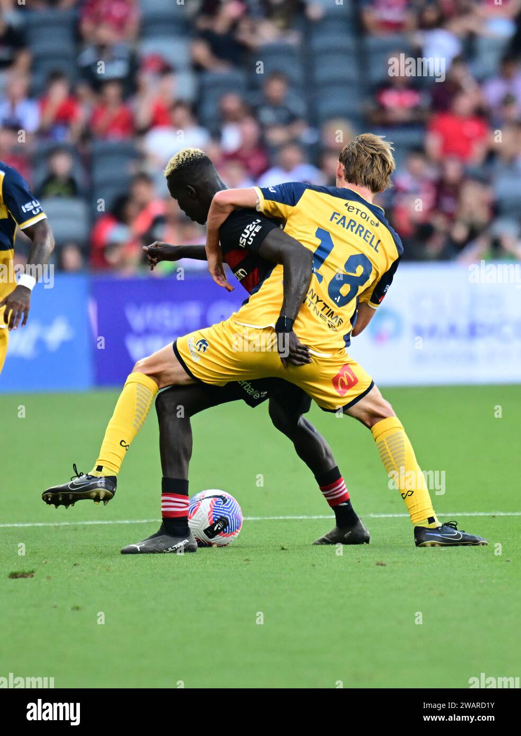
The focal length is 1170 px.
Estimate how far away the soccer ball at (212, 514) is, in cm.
613.3
